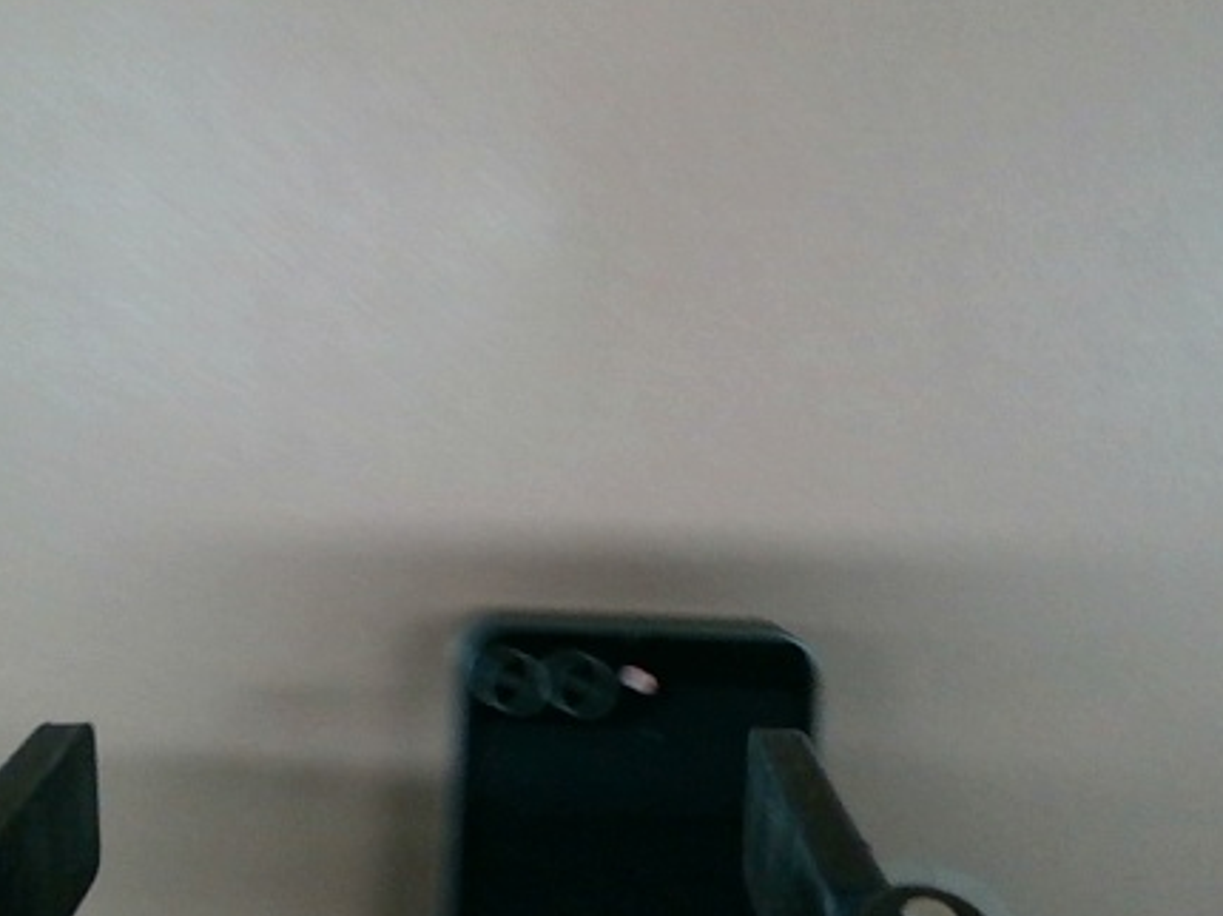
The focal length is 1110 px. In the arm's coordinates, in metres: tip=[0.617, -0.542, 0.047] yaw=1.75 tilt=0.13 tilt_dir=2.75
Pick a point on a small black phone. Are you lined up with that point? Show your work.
Small black phone: pixel (607, 795)
Going straight down, the gripper lands at: (425, 644)
Offset right in the picture ≈ 0.033 m
Offset up in the picture ≈ -0.021 m
Picture right, in the arm's axes = (cos(yaw), sin(yaw)) = (cos(1.75), sin(1.75)) = (-0.178, 0.984)
Picture up, in the arm's axes = (-sin(yaw), cos(yaw)) = (-0.984, -0.178)
Move = offset right × picture right + offset up × picture up = 0.033 × (-0.178, 0.984) + (-0.021) × (-0.984, -0.178) = (0.015, 0.036) m
Target = tip + move = (0.617, -0.542) + (0.015, 0.036) = (0.632, -0.506) m
Length of the move = √(0.015² + 0.036²) = 0.039 m
Lined up (within 0.02 m)? 0.039 ≥ 0.02, so no
